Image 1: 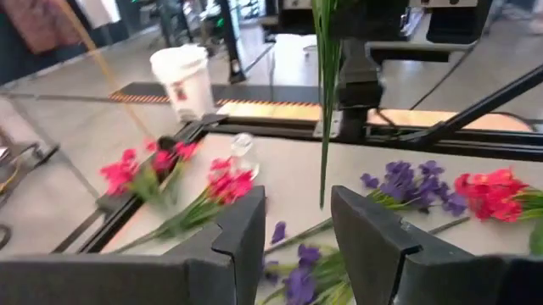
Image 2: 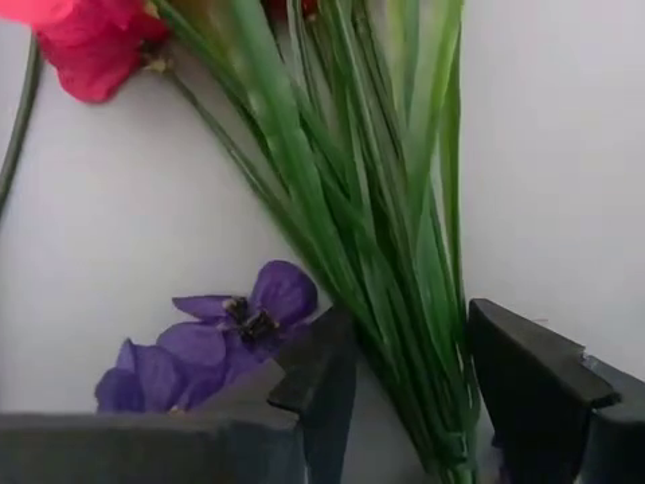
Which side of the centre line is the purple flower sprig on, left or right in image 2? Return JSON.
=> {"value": "left"}
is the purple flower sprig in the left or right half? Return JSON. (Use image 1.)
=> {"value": "right"}
